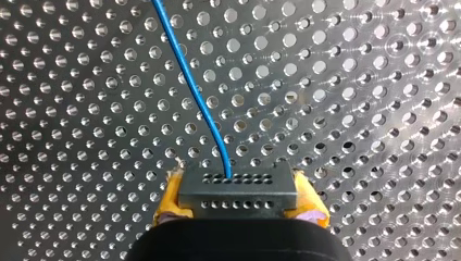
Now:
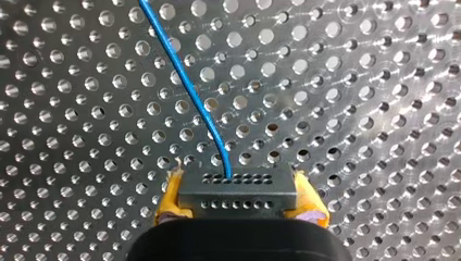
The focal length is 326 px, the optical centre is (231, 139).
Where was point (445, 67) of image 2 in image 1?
[453, 69]
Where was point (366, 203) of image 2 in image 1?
[378, 195]
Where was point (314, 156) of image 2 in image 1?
[329, 149]
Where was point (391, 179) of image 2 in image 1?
[402, 173]
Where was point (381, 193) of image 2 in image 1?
[392, 185]
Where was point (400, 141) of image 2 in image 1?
[411, 137]
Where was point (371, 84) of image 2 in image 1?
[384, 83]
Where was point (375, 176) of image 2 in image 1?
[387, 169]
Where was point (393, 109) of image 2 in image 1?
[404, 107]
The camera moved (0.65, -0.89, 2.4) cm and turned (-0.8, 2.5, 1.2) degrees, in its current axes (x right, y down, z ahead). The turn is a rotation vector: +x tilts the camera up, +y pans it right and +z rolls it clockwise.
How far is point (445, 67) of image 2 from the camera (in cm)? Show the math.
Same point in image 1: (453, 69)
Lens distortion: small
With the camera's turn undone = (453, 69) rotated by (0.8, -2.5, -1.2) degrees = (432, 62)
Shift in x = 432 − 445 = -13 px
Pixels from centre = 432 − 231 = 201 px
Depth = (focal length × move right − pixels from centre × move ahead) ÷ shift = (326 × 0.65 − 201 × 2.4) ÷ (-13) = (211.9 − 482.4) ÷ (-13) = -270.5 ÷ (-13) = 20.8 cm
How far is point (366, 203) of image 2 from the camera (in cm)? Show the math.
Same point in image 1: (378, 195)
Lens distortion: small
With the camera's turn undone = (378, 195) rotated by (0.8, -2.5, -1.2) degrees = (362, 186)
Shift in y = 186 − 203 = -17 px
Pixels from centre = 186 − 139 = 47 px
Depth = (focal length × move down − pixels from centre × move ahead) ÷ shift = (326 × (-0.89) − 47 × 2.4) ÷ (-17) = (-290.14 − 112.8) ÷ (-17) = -402.94 ÷ (-17) = 23.7 cm
